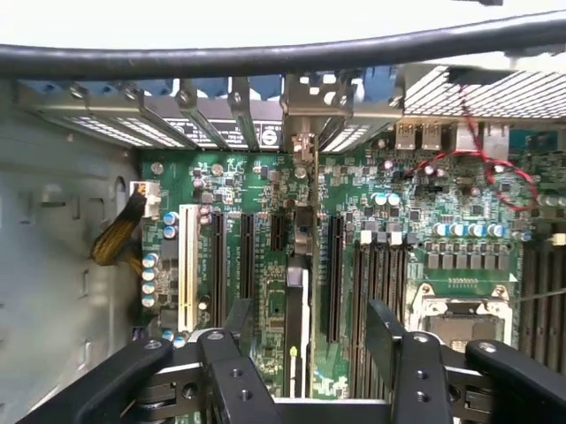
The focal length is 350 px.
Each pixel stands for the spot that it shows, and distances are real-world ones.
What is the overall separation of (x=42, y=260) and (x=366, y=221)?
190 millimetres

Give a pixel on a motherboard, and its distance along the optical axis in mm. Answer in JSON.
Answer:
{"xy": [442, 221], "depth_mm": 249}

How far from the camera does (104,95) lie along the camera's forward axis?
0.131m

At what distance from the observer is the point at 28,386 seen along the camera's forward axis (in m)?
0.145

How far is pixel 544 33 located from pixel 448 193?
17.0 cm

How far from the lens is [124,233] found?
0.584 feet

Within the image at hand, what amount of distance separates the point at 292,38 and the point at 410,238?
0.170 m

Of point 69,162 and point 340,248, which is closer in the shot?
point 69,162

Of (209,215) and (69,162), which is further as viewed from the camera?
(209,215)

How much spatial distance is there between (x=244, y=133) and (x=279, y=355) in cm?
15.9

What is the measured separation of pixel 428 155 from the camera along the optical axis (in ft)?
0.810

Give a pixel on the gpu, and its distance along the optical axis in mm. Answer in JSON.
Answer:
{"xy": [299, 256], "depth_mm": 185}

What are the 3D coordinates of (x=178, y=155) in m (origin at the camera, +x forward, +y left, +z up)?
(0.243, 0.073, 0.042)

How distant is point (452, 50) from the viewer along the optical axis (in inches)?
3.64

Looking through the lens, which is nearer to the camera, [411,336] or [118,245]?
[411,336]

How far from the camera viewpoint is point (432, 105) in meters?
0.186

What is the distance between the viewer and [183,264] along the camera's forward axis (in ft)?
0.775

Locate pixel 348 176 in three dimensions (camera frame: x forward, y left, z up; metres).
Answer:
(0.247, -0.047, 0.028)

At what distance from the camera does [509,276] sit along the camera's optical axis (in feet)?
0.827
